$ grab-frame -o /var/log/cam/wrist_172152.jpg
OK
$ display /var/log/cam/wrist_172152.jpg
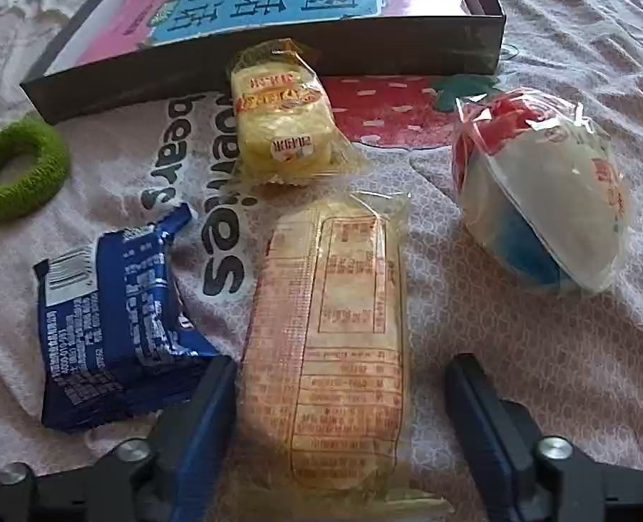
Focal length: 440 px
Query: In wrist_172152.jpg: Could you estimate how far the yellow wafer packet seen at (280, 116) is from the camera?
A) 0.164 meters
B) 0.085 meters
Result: A) 0.164 meters
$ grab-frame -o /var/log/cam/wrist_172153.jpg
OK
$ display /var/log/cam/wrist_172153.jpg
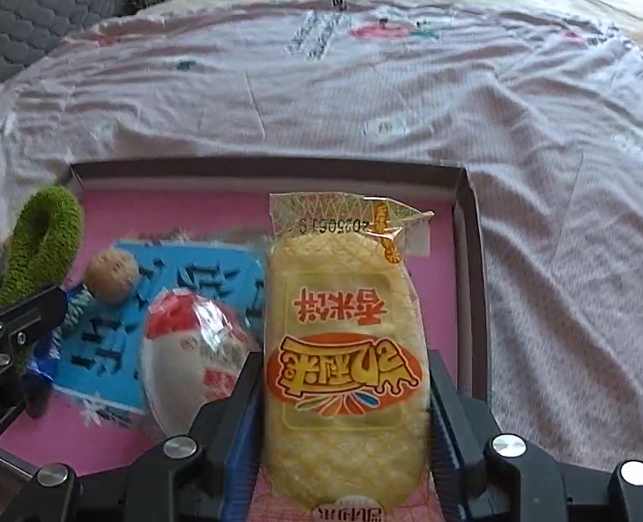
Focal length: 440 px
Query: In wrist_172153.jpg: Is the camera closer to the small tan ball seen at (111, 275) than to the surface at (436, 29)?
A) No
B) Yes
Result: B) Yes
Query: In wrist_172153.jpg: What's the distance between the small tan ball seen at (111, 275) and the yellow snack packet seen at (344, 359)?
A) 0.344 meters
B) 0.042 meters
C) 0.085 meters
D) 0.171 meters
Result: D) 0.171 meters
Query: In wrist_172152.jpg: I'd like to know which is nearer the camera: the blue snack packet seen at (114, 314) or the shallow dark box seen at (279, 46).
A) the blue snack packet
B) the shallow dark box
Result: A) the blue snack packet
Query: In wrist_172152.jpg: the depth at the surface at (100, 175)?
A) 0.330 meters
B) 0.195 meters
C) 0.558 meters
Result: B) 0.195 meters
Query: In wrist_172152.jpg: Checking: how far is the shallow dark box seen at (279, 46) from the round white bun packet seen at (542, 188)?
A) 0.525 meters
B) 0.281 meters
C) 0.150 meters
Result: C) 0.150 meters
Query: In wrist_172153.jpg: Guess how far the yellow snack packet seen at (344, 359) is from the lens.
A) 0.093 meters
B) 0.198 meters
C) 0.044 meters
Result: A) 0.093 meters
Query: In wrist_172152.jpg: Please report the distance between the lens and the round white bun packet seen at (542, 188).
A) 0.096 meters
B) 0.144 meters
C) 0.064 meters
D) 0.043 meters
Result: A) 0.096 meters
